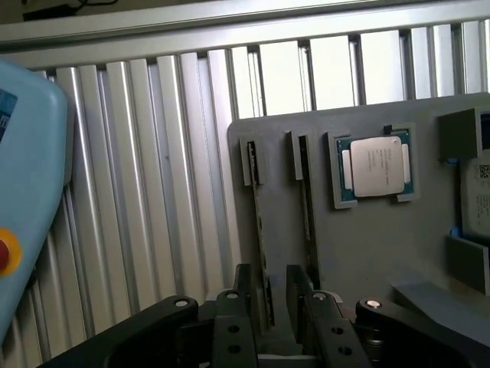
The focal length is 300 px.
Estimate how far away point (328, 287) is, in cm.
23.9
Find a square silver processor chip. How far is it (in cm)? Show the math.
Location: (377, 157)
Edge pixels: (374, 137), (380, 196)
Span in pixels = sqrt((380 - 374)**2 + (196 - 137)**2) = 59 px
True span ~ 4.3 cm
Depth = focal length * true span / span in pixels = 300 * 4.3 / 59 = 21.9 cm
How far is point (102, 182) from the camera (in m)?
0.243
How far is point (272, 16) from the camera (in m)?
0.238
